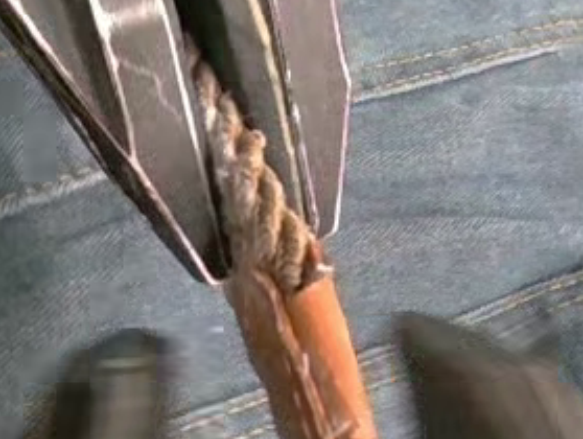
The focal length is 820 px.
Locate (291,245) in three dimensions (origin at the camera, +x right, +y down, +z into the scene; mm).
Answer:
(0, 3, 89)

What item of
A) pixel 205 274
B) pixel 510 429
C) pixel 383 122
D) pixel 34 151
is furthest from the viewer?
pixel 383 122

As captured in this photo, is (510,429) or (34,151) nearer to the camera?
(510,429)

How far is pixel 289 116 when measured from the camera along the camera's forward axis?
0.090m

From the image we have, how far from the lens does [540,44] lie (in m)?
0.268

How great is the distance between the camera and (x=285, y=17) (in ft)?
0.293

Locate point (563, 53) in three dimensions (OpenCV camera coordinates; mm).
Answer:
(86, -52, 270)

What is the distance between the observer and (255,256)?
3.52 inches

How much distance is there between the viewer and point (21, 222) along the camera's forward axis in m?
0.167

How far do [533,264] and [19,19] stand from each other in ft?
0.587

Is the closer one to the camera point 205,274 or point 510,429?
point 510,429

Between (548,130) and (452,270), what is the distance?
0.063 metres

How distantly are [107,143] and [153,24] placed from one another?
0.013 metres

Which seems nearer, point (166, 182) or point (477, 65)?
point (166, 182)

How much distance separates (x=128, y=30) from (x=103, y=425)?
0.128 ft

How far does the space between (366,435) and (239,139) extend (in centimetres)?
3.6

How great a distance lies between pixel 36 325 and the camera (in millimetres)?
160

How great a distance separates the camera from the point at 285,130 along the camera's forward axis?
90 millimetres

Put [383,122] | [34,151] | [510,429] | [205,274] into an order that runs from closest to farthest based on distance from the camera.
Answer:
[510,429] < [205,274] < [34,151] < [383,122]

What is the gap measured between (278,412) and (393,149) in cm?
14.0

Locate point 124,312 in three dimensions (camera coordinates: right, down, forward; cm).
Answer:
(-3.6, 2.0, 17.1)

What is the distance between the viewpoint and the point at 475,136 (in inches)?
9.46

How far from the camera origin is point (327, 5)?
0.092 metres
